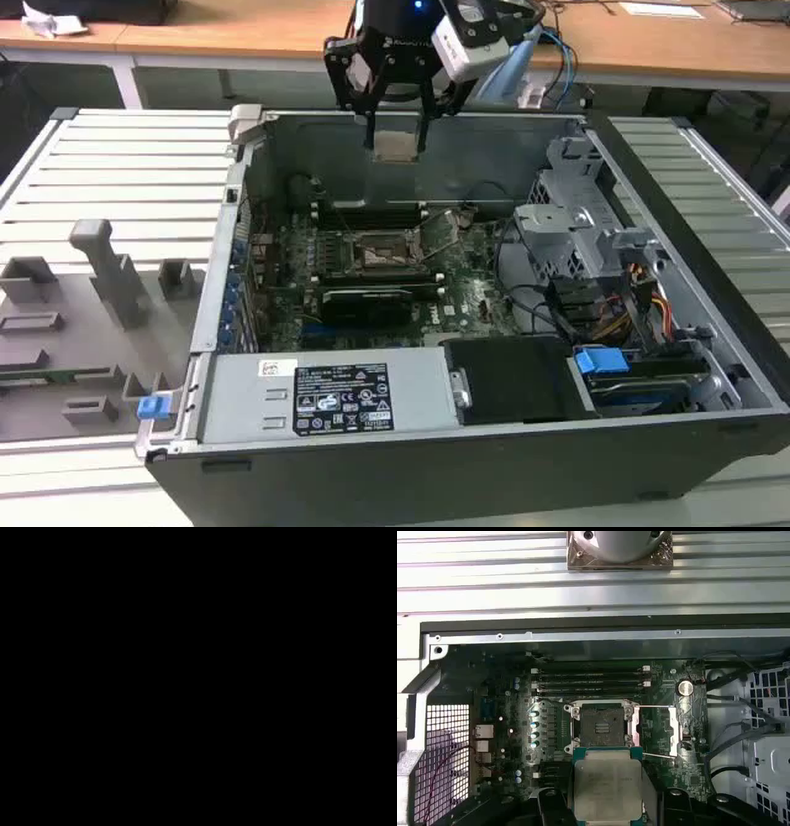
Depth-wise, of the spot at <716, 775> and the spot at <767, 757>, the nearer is the spot at <767, 757>.
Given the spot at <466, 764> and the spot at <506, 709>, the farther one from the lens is the spot at <506, 709>.
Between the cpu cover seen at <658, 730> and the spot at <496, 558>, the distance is 0.354 meters.
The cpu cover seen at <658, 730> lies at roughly 0.328 meters from the camera.
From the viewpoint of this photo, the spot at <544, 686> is 0.332 meters away.
